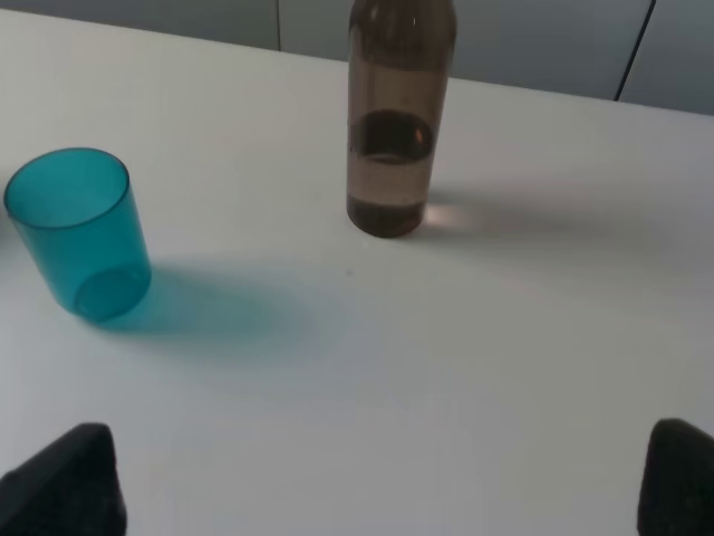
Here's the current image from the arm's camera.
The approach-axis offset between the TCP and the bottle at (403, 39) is 0.307 meters.
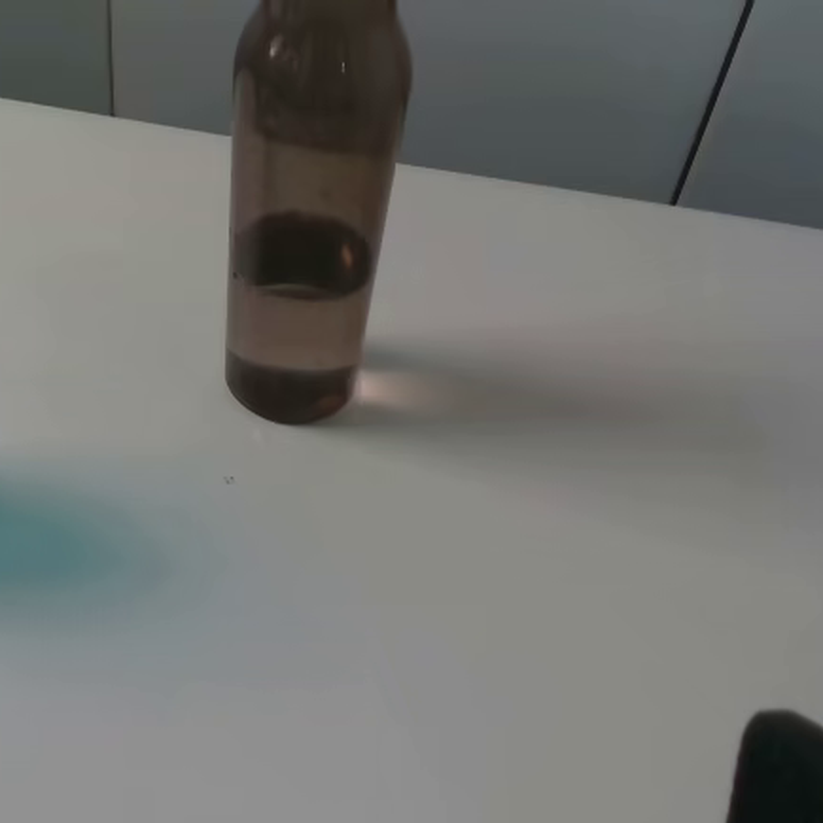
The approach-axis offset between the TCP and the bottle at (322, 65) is 0.313 meters.
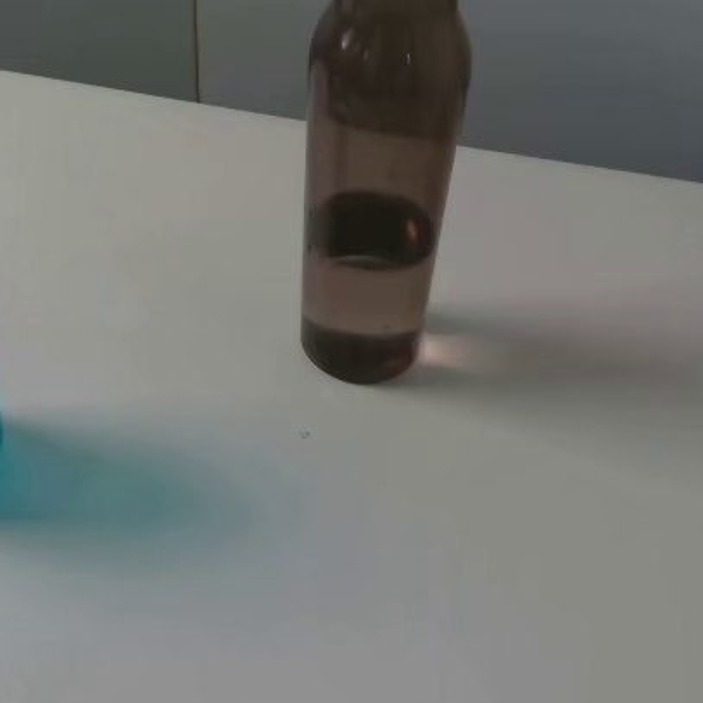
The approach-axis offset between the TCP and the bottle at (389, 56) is 0.312 meters.
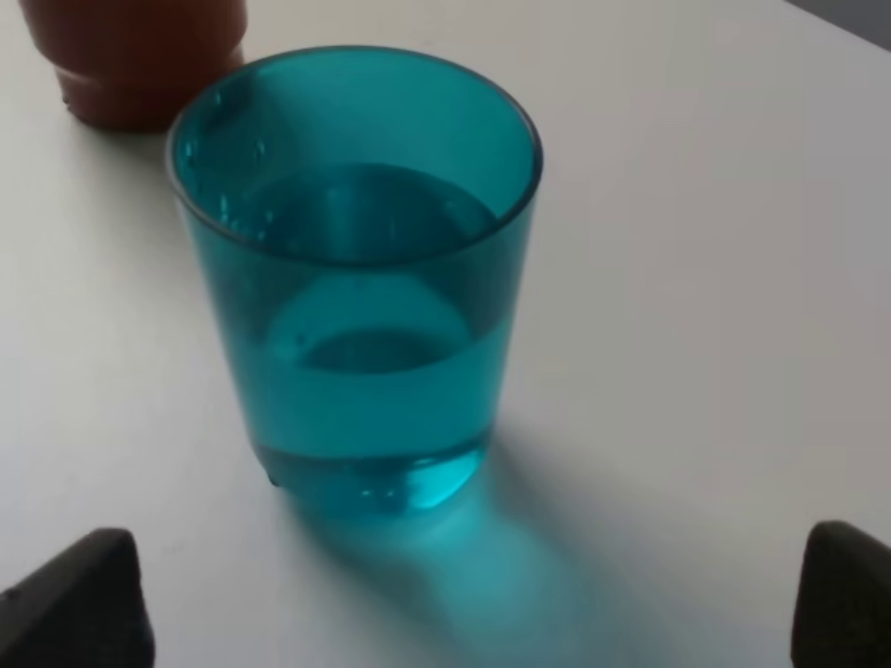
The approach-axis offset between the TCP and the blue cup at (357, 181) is 0.102 meters.
